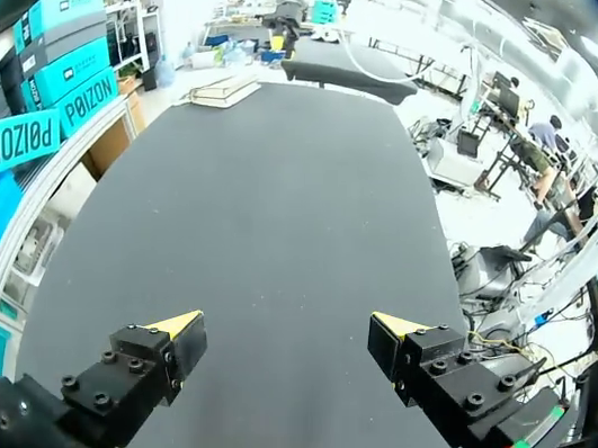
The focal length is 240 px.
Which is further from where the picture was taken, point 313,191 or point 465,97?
point 465,97

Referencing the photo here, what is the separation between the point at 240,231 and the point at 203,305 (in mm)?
119

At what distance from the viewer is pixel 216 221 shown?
0.340 metres

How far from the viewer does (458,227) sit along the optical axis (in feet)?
4.890

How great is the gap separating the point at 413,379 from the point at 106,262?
0.390 metres

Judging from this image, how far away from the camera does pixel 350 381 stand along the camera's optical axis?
0.223 metres

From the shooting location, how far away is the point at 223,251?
310 millimetres

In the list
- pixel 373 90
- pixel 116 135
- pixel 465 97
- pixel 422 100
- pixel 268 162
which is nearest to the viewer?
pixel 268 162

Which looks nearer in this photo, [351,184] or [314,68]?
[351,184]

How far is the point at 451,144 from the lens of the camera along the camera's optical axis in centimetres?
160.5

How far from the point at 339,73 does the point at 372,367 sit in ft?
3.854

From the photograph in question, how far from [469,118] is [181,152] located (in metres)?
2.044

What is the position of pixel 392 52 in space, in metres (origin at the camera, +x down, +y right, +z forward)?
(-3.440, 1.906, 3.585)

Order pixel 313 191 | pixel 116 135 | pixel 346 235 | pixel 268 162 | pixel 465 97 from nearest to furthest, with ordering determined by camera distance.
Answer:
pixel 346 235 → pixel 313 191 → pixel 268 162 → pixel 116 135 → pixel 465 97

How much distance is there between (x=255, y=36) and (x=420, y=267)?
496.4cm

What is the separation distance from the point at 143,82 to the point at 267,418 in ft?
13.113

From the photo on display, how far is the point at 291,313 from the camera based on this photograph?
0.269 m

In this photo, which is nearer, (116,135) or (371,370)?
(371,370)

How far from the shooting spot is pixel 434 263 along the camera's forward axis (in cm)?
33.6

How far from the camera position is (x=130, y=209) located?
1.098 ft

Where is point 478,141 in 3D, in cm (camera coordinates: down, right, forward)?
(-71.6, 152.4, 151.2)

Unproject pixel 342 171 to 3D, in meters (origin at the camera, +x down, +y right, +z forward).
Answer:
(-0.100, 0.084, 0.442)

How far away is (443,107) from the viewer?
3231mm
